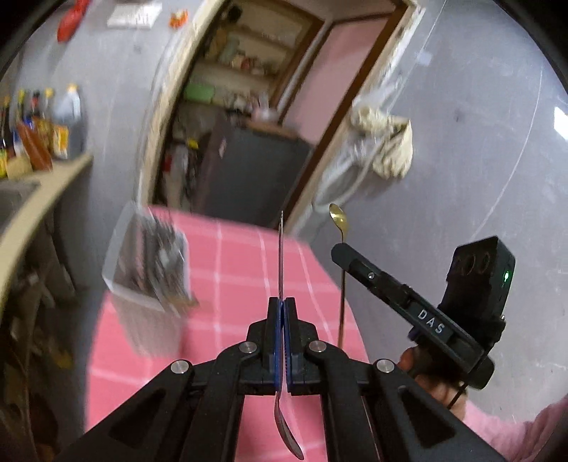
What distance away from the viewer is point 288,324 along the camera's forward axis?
0.10 metres

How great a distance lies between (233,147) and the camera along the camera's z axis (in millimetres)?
1052

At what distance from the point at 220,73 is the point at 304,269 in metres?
1.89

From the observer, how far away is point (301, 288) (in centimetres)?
47.8

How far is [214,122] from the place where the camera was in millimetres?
1661

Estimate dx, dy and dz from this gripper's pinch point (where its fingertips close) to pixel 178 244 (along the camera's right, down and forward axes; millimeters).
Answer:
(-127, -39, 121)

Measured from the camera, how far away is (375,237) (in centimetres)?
81.6

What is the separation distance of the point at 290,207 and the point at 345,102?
59.5 cm

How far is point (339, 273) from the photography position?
0.97 meters

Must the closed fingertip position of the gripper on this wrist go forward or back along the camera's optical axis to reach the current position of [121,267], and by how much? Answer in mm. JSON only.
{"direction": "forward", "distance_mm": 34}

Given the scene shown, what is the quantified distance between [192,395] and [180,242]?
22.1 cm

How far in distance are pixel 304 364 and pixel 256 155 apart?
3.953 feet

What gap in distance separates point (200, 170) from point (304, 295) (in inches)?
57.29

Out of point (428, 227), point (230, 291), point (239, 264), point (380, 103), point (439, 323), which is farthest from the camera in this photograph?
point (380, 103)

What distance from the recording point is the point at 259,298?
16.29 inches

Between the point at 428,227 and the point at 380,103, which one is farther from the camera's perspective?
the point at 380,103

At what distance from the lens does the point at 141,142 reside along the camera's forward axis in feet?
1.85

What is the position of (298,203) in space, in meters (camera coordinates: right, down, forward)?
(0.088, -0.217, 1.051)

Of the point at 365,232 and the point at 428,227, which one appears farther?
the point at 365,232

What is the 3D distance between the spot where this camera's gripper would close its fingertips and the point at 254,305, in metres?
0.28

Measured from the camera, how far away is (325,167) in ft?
2.98

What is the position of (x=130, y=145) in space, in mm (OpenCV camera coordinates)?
(-509, -345, 550)

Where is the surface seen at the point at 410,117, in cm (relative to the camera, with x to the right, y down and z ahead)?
(53.3, -53.1, 66.0)

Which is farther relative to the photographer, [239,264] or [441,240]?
[441,240]

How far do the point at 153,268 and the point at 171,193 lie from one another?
5.288 feet

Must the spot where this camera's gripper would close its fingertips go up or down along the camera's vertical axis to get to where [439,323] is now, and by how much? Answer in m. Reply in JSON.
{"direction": "down", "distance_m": 0.018}

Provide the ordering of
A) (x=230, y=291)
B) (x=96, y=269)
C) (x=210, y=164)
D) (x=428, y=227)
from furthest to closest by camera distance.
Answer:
(x=210, y=164)
(x=96, y=269)
(x=428, y=227)
(x=230, y=291)
